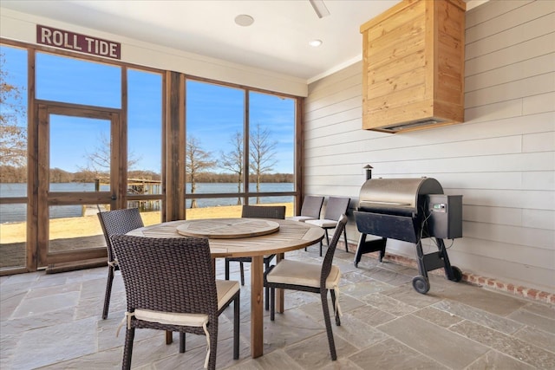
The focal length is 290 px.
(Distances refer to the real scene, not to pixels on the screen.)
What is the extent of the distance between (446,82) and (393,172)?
4.31 ft

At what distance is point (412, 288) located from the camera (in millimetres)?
2953

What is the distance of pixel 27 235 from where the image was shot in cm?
348

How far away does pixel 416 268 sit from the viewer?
358 centimetres

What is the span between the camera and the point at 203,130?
484 centimetres

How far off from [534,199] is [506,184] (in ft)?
0.84

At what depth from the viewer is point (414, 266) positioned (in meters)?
3.60

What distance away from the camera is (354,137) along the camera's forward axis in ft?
14.7

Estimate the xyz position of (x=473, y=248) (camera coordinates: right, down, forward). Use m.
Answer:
(2.07, 0.67, 3.06)

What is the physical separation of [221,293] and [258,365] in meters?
0.51

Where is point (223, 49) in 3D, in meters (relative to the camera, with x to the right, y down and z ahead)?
(-0.79, -1.98, 4.25)

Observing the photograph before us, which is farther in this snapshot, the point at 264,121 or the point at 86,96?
the point at 264,121

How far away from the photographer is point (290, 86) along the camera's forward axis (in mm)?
5305

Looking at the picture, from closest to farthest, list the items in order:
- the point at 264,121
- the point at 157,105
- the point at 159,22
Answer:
the point at 159,22, the point at 157,105, the point at 264,121

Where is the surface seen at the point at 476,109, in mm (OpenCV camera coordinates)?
(2063, -782, 3018)

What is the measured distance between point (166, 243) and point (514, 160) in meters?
3.11

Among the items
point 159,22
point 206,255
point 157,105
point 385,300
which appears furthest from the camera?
point 157,105

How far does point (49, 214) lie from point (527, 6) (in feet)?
18.2

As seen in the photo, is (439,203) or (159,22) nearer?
(439,203)

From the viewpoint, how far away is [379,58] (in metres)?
3.32

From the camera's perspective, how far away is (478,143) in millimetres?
3008

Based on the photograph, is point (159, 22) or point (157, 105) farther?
point (157, 105)

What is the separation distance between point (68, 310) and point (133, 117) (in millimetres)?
2591
